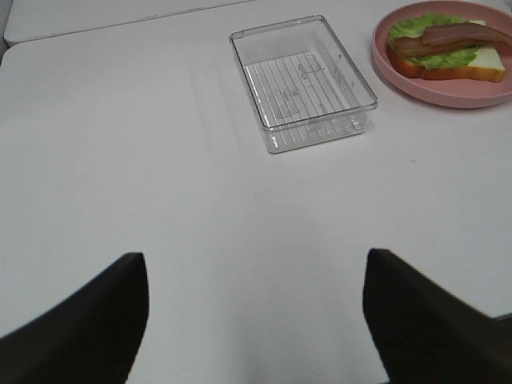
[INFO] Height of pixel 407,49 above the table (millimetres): 33
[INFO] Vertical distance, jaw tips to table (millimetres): 238
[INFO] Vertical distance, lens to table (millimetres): 353
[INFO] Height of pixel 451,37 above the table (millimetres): 44
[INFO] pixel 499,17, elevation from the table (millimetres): 31
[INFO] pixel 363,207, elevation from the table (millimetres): 0
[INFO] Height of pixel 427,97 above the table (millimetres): 16
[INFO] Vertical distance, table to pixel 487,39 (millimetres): 39
